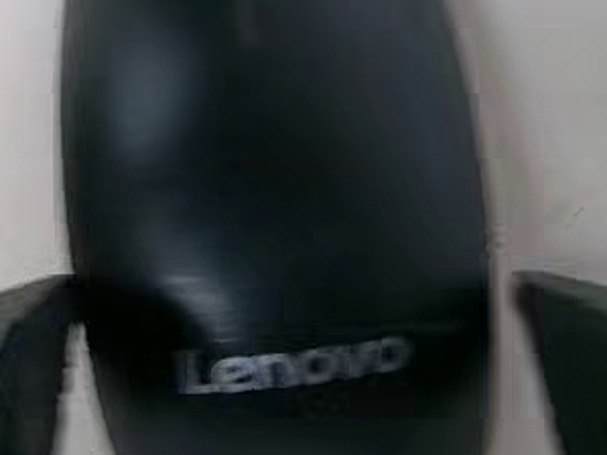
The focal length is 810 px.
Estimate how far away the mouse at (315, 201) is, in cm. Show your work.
Real size ≈ 5.6 cm
Edges: (67, 233), (482, 181)
Apparent size = √((482 - 67)² + (233 - 181)²) = 418 px
Distance = focal length · real size / apparent size = 810 · 5.6 / 418 = 10.9 cm
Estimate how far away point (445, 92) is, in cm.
11.0
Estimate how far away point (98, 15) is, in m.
0.119
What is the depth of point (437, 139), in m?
0.105
